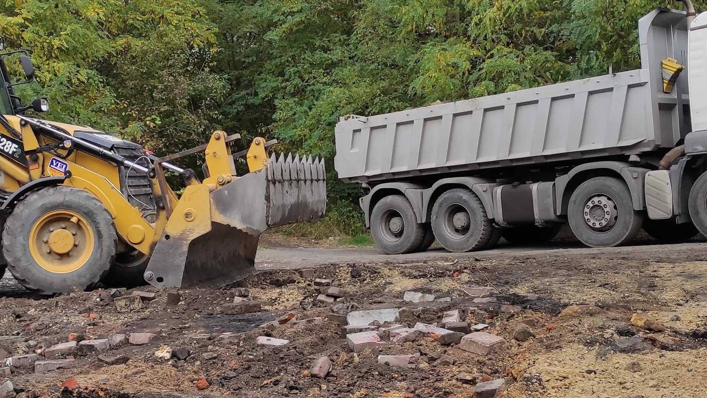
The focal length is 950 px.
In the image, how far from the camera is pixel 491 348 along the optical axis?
5.47 meters

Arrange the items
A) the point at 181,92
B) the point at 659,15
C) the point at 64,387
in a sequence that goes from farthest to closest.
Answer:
the point at 181,92 > the point at 659,15 > the point at 64,387

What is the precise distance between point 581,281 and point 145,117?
12880mm

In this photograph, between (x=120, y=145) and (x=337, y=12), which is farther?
(x=337, y=12)

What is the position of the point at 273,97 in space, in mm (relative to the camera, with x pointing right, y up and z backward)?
(-1941, 2442, -22689)

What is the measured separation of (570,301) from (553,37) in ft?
33.9

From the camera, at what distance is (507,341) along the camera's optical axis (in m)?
5.70

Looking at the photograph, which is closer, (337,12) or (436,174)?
(436,174)

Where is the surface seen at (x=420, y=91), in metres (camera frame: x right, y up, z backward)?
(1.13, 1.83, -16.38)

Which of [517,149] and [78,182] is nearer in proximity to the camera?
[78,182]

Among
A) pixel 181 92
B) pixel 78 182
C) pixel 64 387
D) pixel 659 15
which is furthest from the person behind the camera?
pixel 181 92

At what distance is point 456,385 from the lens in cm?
488

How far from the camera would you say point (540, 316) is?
636 cm

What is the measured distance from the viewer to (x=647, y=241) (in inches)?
531

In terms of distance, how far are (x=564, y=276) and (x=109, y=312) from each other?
3824 mm

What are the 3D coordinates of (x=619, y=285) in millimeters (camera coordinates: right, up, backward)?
(2057, -676, -7626)

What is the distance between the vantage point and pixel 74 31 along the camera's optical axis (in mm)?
15861

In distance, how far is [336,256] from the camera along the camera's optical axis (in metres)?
14.3

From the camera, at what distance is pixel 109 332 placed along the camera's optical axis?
665 cm

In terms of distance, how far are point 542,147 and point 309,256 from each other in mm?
3891

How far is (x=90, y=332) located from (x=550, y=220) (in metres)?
7.84

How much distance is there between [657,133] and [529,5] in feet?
15.0

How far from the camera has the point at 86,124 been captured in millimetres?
16122
